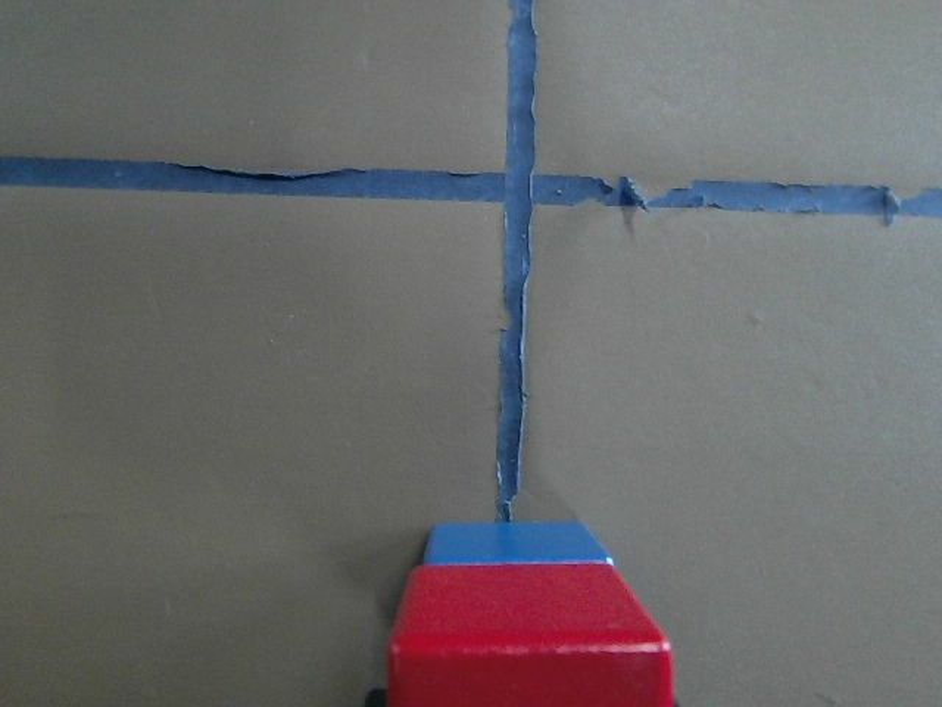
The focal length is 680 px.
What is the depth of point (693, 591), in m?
0.224
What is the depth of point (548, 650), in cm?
13.6
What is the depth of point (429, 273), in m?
0.229
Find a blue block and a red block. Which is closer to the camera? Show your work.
Blue block: pixel (561, 545), depth ≈ 19.7 cm
Red block: pixel (486, 634), depth ≈ 13.9 cm
Compare the depths: 13.9 < 19.7
Answer: red block
